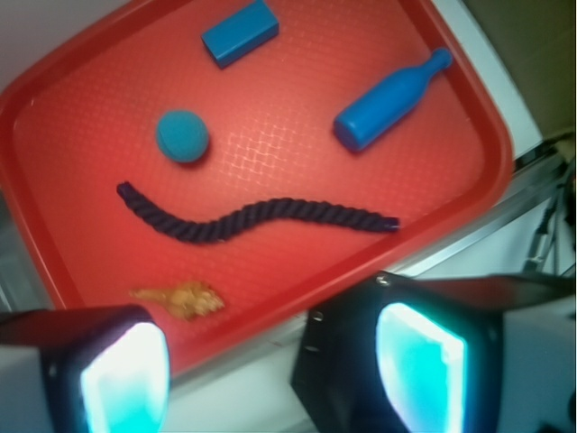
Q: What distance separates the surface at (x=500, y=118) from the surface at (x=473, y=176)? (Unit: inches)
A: 2.1 inches
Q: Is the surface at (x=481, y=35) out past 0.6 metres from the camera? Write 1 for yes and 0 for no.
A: 0
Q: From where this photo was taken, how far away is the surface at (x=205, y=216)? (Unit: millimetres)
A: 252 millimetres
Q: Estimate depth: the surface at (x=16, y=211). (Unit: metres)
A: 0.246 metres
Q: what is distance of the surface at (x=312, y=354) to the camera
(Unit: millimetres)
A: 240 millimetres
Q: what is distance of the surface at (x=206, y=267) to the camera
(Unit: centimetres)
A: 25.4 centimetres
